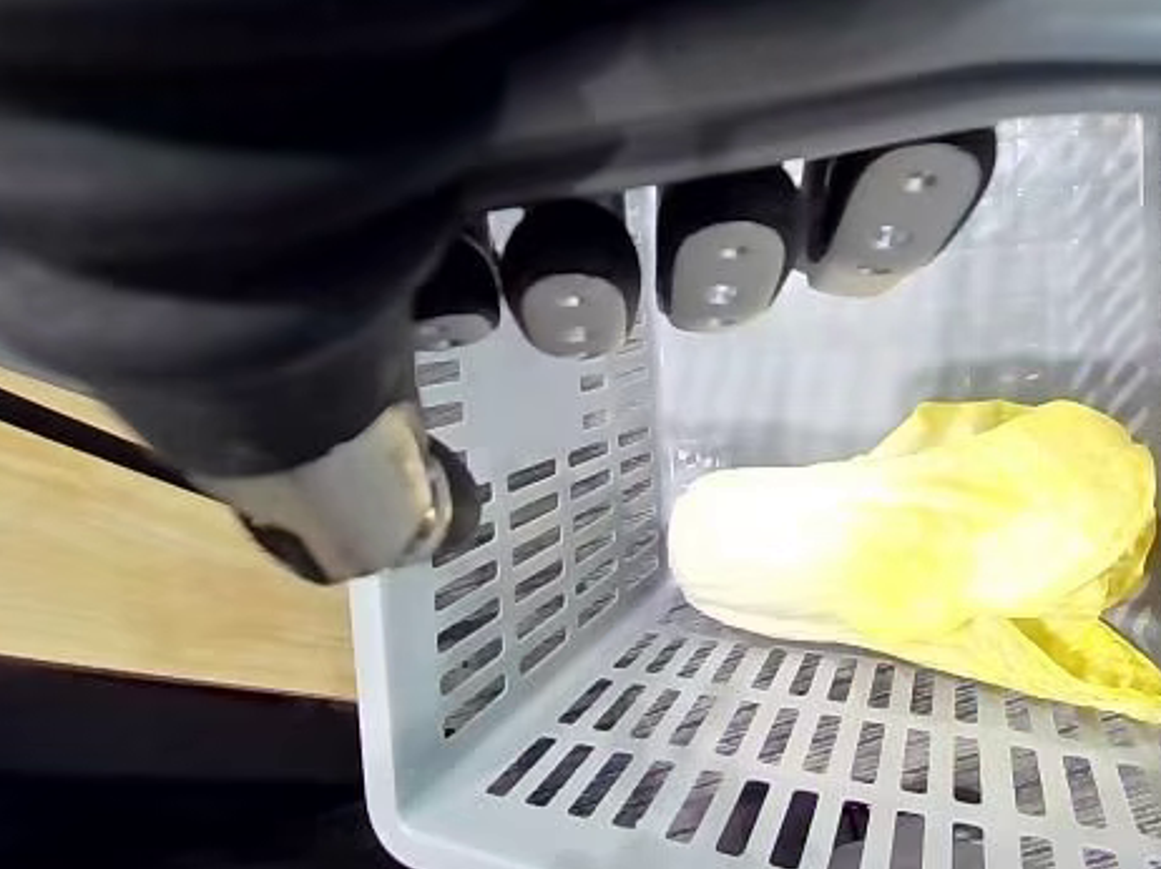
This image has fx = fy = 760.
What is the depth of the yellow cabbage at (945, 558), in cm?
29.9
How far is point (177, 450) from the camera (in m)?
0.074
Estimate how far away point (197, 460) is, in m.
0.075
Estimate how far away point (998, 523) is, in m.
0.286
